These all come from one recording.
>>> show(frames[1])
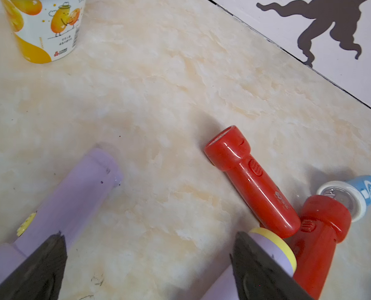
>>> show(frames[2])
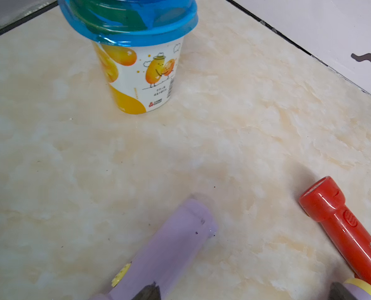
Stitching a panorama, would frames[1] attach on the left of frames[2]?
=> no
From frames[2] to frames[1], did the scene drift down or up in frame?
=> up
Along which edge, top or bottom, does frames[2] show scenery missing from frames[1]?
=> top
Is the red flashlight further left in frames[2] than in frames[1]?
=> no
